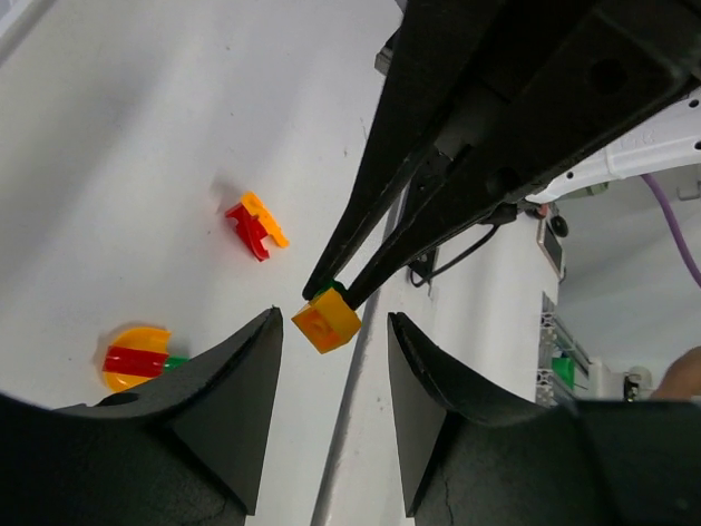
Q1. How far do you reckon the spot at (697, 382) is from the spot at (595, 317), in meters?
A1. Roughly 0.830 meters

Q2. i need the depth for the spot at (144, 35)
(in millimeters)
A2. Roughly 319 millimeters

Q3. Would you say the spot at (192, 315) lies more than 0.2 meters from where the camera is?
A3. Yes

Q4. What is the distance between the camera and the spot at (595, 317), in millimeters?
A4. Roughly 1594 millimeters

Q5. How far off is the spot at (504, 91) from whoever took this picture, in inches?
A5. Roughly 4.1 inches

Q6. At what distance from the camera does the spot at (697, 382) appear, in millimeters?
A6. Roughly 804 millimeters

